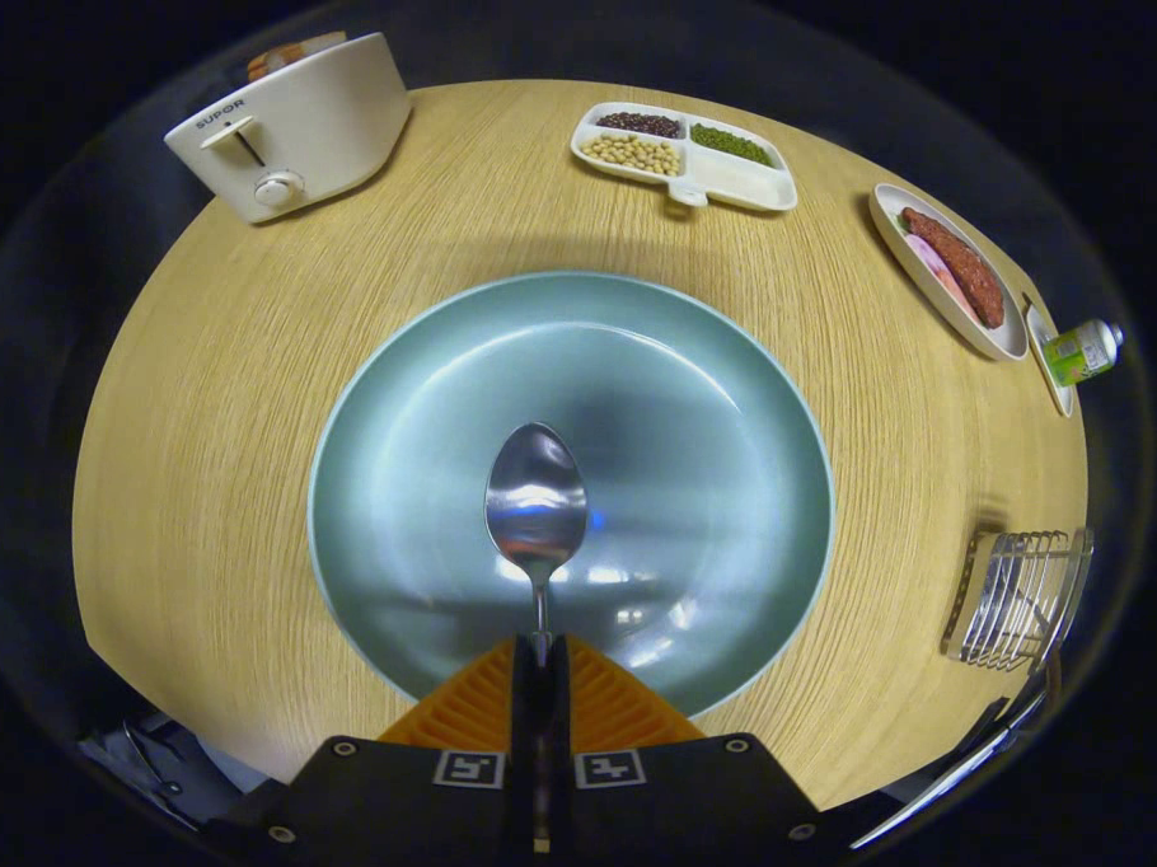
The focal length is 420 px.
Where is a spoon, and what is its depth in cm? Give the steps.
Location: (537, 502)
Endpoints: (504, 557), (586, 526)
Apparent size = √((586 − 504)² + (557 − 526)²) = 88 px
Physical size ≈ 3.5 cm
Depth = focal length × physical size / apparent size = 420 × 3.5 / 88 = 16.7 cm
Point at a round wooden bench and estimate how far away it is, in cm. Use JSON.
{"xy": [254, 421], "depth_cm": 20.4}
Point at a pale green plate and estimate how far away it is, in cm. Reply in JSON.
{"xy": [711, 421], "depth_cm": 17.4}
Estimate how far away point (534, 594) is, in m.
0.16
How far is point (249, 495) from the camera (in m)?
0.20
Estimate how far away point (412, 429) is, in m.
0.18
